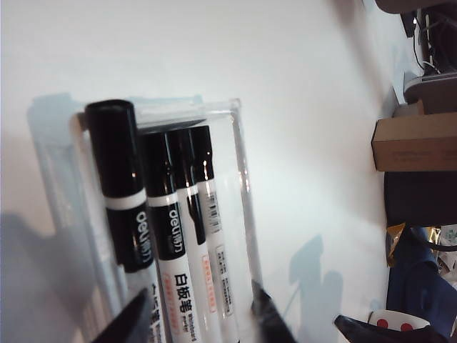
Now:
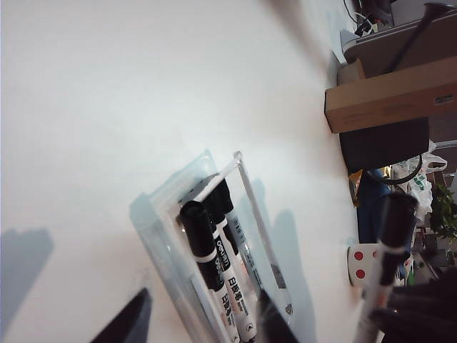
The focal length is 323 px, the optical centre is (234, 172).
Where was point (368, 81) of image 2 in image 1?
[430, 117]
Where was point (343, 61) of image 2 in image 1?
[402, 102]
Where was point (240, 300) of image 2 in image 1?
[188, 314]
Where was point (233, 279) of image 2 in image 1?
[184, 276]
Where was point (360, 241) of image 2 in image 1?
[388, 308]
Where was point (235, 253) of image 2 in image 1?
[199, 241]
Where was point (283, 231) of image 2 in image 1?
[287, 253]
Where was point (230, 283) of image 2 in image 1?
[178, 282]
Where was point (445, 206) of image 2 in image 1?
out of view
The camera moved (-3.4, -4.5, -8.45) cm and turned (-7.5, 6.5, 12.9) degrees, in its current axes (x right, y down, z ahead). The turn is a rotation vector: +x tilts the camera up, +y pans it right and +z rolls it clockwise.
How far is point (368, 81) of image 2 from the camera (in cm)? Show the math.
Match in image 1: (430, 117)
Lens distortion: small
With the camera's turn undone = (430, 117) rotated by (7.5, -6.5, -12.9) degrees = (368, 39)
Shift in y = 39 − 81 = -42 px
Pixels from centre = 39 − 172 = -133 px
Depth = (focal length × move down − pixels from centre × move ahead) ÷ shift = (323 × (-4.5) − (-133) × (-8.45)) ÷ (-42) = (-1453.5 − 1123.85) ÷ (-42) = -2577.35 ÷ (-42) = 61.4 cm
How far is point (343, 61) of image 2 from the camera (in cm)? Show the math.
Match in image 1: (402, 102)
Lens distortion: small
With the camera's turn undone = (402, 102) rotated by (7.5, -6.5, -12.9) degrees = (340, 29)
Shift in y = 29 − 61 = -32 px
Pixels from centre = 29 − 172 = -143 px
Depth = (focal length × move down − pixels from centre × move ahead) ÷ shift = (323 × (-4.5) − (-143) × (-8.45)) ÷ (-32) = (-1453.5 − 1208.35) ÷ (-32) = -2661.85 ÷ (-32) = 83.2 cm
